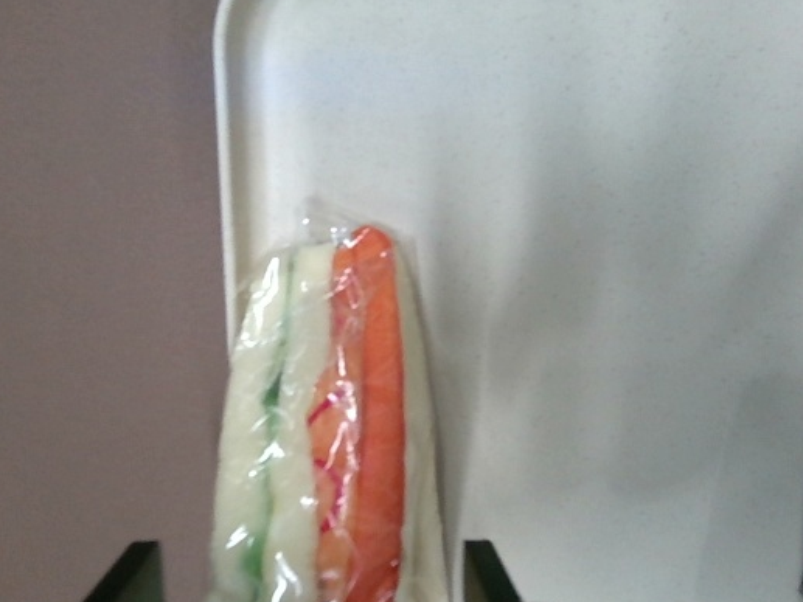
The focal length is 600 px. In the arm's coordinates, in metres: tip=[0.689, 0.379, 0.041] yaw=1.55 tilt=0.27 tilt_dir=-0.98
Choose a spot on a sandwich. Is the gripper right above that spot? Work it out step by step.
Sandwich: at (325, 487)
Going straight down, the gripper lands at: (317, 553)
Offset right in the image ≈ 0.005 m
Offset up in the image ≈ 0.022 m
Image right, in the arm's axes = (cos(yaw), sin(yaw)) = (cos(1.55), sin(1.55)) = (0.021, 1.000)
Image up, in the arm's axes = (-sin(yaw), cos(yaw)) = (-1.000, 0.021)
Move = offset right * image right + offset up * image up = 0.005 * (0.021, 1.000) + 0.022 * (-1.000, 0.021) = (-0.022, 0.005) m
New position = tip + move = (0.689, 0.379) + (-0.022, 0.005) = (0.667, 0.384) m
Length of the move = sqrt((-0.022)^2 + 0.005^2) = 0.023 m
Lined up (within 0.02 m)? 0.023 >= 0.02, so no
